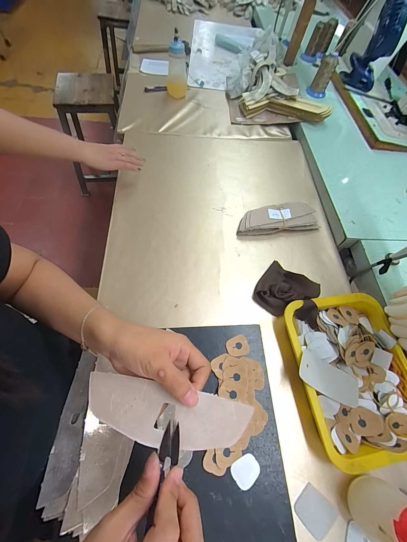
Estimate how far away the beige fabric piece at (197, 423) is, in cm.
22.9
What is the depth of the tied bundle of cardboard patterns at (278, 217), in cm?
54.6
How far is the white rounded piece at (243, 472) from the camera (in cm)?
32.8
